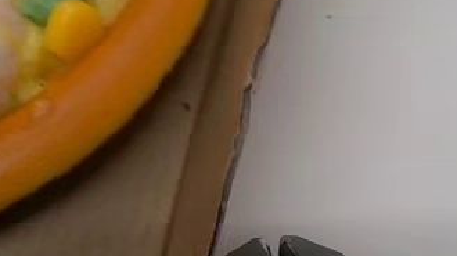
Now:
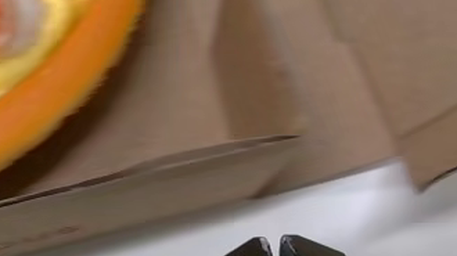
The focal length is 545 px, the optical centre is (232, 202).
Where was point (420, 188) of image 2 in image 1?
out of view
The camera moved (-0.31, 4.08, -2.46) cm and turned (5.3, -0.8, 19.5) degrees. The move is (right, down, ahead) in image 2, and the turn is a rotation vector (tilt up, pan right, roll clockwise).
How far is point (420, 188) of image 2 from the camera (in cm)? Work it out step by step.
Same point in image 1: out of view, so can't triangulate
Depth by eye ≈ 14.3 cm
